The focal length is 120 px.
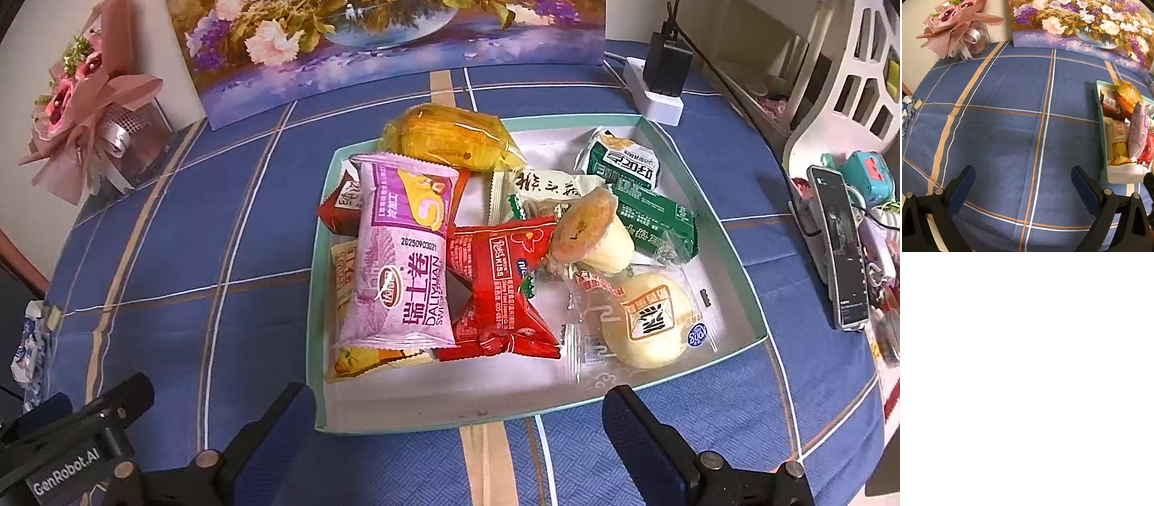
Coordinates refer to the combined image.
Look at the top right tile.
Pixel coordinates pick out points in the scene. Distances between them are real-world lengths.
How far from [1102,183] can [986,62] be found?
1.541 feet

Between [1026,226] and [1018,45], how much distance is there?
0.542m

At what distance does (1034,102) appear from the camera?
0.854 feet

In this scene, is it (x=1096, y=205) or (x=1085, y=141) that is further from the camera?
(x=1085, y=141)

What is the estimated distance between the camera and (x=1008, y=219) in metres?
0.156

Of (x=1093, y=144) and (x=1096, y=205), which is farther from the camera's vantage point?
(x=1093, y=144)

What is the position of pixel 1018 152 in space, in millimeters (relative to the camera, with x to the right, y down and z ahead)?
(-17, 48, 213)

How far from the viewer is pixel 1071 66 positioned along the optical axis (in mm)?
314

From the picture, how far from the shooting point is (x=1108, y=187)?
165mm

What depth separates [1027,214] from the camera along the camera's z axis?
0.160m

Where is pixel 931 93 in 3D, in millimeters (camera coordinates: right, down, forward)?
(-366, -133, 333)

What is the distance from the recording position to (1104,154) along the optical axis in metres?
0.175

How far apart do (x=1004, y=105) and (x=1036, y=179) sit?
0.171m

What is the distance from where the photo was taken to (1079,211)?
153mm

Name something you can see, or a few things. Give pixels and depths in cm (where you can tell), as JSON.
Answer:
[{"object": "painting", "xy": [1081, 25]}, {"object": "tablecloth", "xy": [1003, 120], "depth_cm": 24.6}, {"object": "bouquet", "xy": [959, 29]}, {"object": "snack tray", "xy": [1101, 135], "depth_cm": 20.0}]

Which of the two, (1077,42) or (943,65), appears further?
(943,65)

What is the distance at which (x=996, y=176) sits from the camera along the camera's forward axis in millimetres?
194

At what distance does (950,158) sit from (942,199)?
0.666 ft
